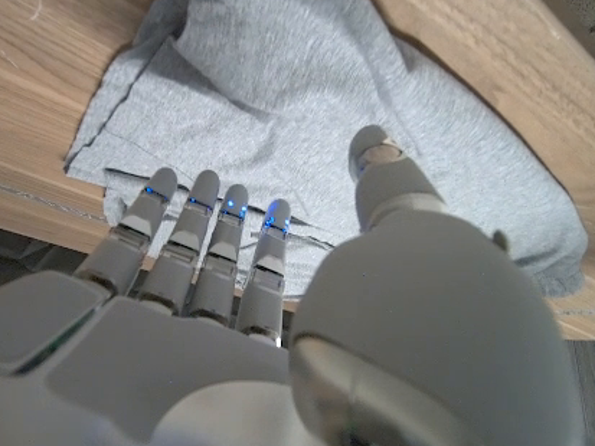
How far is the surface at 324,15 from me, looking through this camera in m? 0.165 m
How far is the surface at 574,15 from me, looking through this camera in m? 0.189 m
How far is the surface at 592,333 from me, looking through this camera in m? 0.691 m
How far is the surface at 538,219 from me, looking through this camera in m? 0.311 m
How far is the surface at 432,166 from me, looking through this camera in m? 0.253 m
